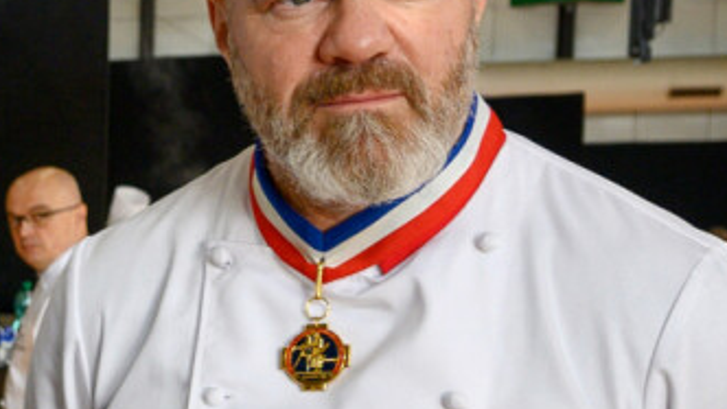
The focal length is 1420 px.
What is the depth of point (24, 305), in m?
6.48
